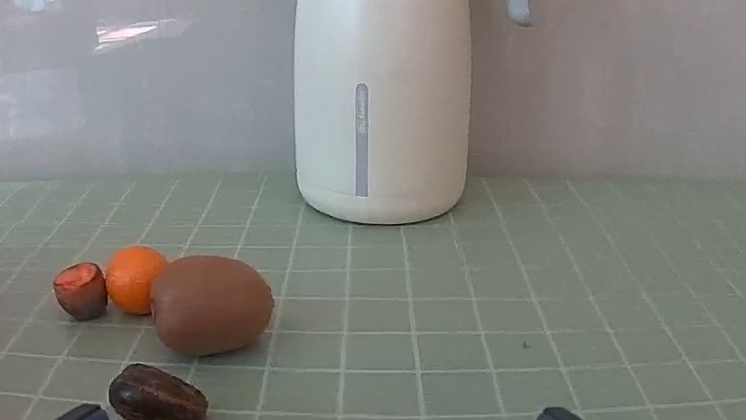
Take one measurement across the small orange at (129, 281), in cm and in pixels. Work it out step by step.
True span ≈ 3.7 cm
Opposite edges: (120, 308), (143, 245)
Span in pixels = √((143 − 120)² + (308 − 245)²) = 67 px
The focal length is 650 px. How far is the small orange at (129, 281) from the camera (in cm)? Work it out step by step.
Distance from the camera = focal length × true span ÷ span in pixels = 650 × 3.7 ÷ 67 = 35.9 cm
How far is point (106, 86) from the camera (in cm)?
56.1
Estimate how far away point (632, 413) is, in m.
0.274
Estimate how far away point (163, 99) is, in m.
0.563
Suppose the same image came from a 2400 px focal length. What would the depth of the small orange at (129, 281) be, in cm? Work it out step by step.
Distance from the camera = focal length × true span ÷ span in pixels = 2400 × 3.7 ÷ 67 = 132.5 cm
